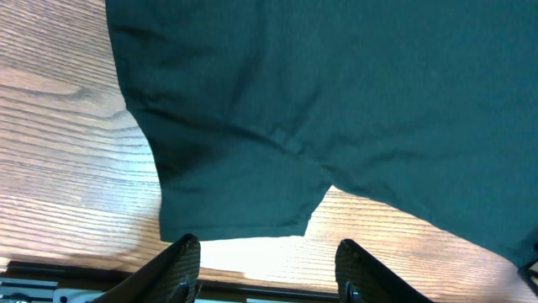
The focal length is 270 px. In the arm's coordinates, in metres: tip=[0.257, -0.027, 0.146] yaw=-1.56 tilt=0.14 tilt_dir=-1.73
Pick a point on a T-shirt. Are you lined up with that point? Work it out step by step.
T-shirt: at (296, 96)
Spot straight below the gripper: (244, 107)
Error right in the image ≈ 0.045 m
Error up in the image ≈ 0.008 m
Image right, in the arm's axes = (cos(yaw), sin(yaw)) = (cos(-1.56), sin(-1.56)) = (0.011, -1.000)
Image up, in the arm's axes = (-sin(yaw), cos(yaw)) = (1.000, 0.011)
Move = error right × image right + error up × image up = 0.045 × (0.011, -1.000) + 0.008 × (1.000, 0.011) = (0.008, -0.045) m
Target = tip + move = (0.257, -0.027) + (0.008, -0.045) = (0.265, -0.072) m
Distance to move = √(0.008² + (-0.045)²) = 0.046 m
Lined up (within 0.02 m)? 0.046 ≥ 0.02, so no
